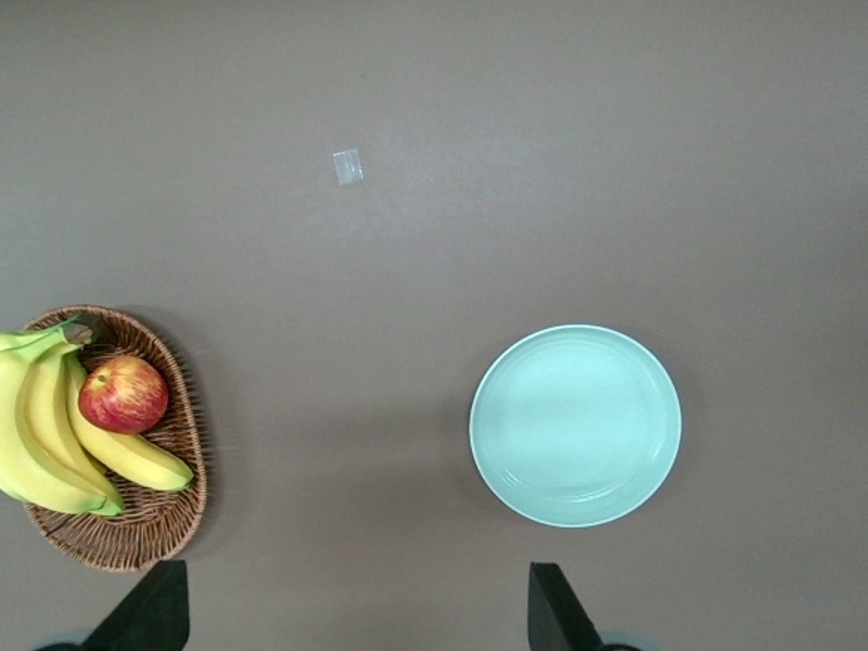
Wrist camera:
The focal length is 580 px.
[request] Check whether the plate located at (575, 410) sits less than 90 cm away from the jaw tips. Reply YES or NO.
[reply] YES
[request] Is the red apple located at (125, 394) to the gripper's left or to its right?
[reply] The red apple located at (125, 394)? left.
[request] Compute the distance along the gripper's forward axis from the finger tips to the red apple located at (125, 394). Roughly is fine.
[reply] About 36 cm along the axis.
